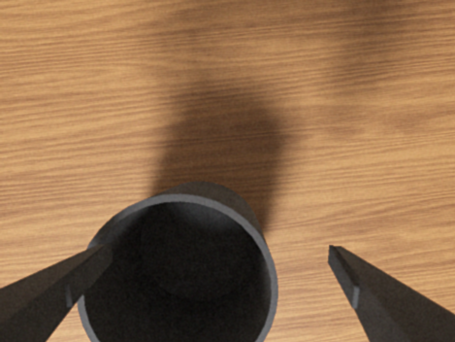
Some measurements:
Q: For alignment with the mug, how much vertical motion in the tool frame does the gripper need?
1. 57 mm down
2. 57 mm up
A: 1
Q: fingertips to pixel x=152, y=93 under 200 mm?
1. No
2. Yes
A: 2
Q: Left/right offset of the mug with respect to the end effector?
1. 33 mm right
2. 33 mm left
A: 2
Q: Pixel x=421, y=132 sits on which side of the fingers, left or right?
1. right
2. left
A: 1
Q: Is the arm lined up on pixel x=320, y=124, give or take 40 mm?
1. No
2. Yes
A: 1
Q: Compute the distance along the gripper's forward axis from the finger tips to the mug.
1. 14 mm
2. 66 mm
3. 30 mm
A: 2
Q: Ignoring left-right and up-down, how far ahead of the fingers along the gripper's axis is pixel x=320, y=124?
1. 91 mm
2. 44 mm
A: 1
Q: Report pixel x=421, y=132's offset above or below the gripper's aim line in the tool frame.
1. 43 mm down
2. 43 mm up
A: 2
